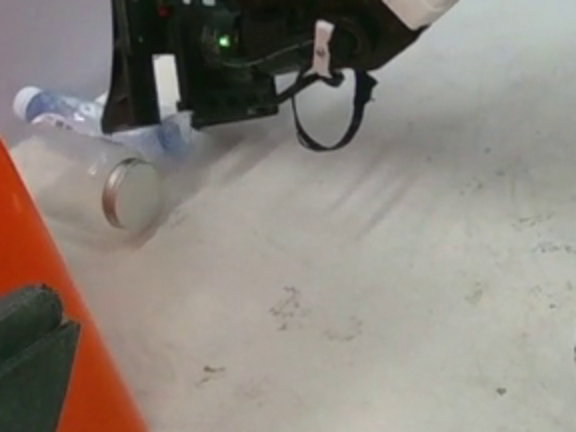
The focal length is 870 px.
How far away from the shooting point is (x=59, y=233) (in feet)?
2.330

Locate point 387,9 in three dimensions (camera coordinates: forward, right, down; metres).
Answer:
(0.513, 0.060, -0.124)

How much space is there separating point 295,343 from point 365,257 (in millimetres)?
83

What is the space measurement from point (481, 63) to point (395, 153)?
0.430ft

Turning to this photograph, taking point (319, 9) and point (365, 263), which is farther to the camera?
point (365, 263)

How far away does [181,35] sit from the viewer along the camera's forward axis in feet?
2.098

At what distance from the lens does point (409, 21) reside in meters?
0.510

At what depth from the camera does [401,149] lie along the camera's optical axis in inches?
27.02

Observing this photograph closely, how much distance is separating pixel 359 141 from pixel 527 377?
0.266 m

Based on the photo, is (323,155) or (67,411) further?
(323,155)

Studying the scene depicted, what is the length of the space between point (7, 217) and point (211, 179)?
0.335 metres

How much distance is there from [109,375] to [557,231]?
0.312 m

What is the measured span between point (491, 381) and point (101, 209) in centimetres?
33.6

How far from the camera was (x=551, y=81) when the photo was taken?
2.317ft

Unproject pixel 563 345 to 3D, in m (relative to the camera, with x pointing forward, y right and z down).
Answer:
(0.521, 0.169, 0.079)

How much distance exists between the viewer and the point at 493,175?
64.1 cm

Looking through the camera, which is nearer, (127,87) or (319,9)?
(319,9)

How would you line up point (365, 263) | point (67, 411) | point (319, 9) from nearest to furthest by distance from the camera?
point (67, 411) < point (319, 9) < point (365, 263)

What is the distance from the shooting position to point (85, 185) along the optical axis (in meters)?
0.705

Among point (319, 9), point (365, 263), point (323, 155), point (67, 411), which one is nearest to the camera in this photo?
point (67, 411)

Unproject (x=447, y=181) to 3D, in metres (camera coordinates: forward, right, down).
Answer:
(0.648, 0.121, -0.027)

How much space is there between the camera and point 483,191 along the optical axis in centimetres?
63.2

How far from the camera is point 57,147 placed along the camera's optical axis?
0.786 meters
